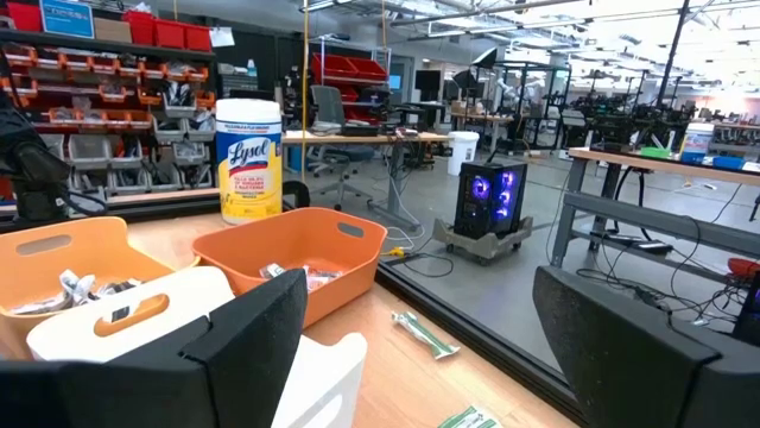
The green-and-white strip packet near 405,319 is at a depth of 0.432 metres.
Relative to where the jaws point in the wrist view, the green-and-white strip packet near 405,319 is 0.205 metres down.
